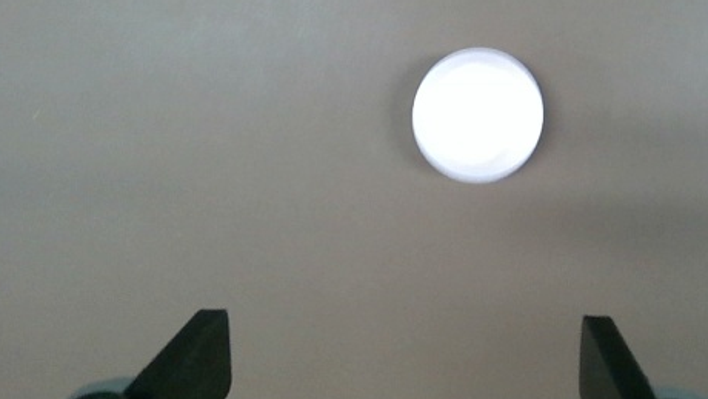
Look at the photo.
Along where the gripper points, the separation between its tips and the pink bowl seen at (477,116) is 16.5 inches.
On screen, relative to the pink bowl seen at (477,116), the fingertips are lower.
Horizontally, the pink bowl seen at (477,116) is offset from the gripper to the right.
